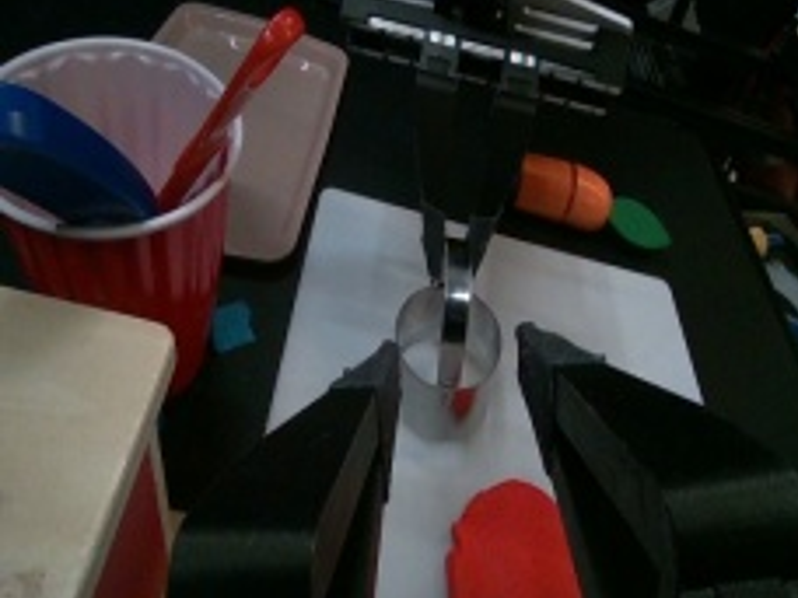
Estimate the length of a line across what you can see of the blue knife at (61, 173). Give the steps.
Physical size: about 2.7 cm
Edges: (44, 206), (88, 127)
Size in pixels = sqrt((88 - 44)^2 + (206 - 127)^2) = 90 px
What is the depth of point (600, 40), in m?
0.259
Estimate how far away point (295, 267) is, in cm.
33.5
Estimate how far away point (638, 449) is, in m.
0.083
